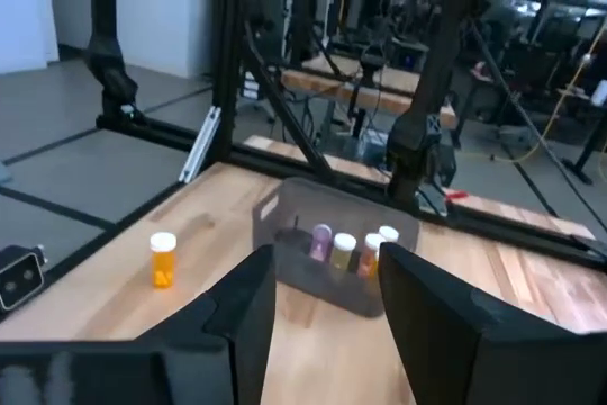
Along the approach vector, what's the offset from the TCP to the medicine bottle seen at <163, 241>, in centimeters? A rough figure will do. About 25 centimeters along the axis.
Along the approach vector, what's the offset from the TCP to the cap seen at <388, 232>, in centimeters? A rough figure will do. About 33 centimeters along the axis.
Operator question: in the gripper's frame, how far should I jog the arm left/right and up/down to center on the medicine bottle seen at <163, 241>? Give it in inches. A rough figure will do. Shift 6 inches to the left and 5 inches down.
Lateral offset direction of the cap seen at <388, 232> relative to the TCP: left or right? For the cap seen at <388, 232>, it's right.
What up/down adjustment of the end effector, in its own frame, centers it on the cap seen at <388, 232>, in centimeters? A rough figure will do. The gripper's vertical error to the cap seen at <388, 232>, expressed in its own frame, is 15 centimeters down.
